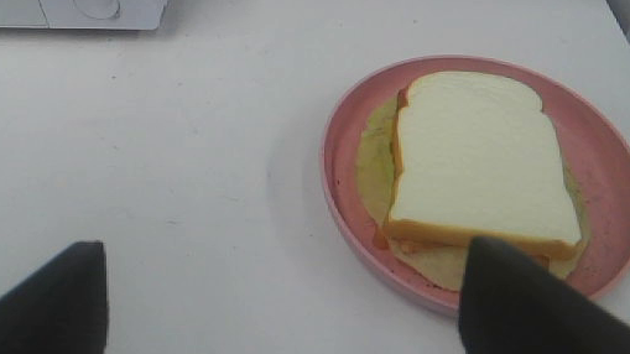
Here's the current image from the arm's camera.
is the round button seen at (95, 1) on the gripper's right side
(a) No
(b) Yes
a
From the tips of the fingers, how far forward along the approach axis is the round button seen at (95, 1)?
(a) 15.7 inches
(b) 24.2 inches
a
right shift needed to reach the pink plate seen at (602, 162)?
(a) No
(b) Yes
b
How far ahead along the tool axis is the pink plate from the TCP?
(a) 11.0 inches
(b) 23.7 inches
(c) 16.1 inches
a
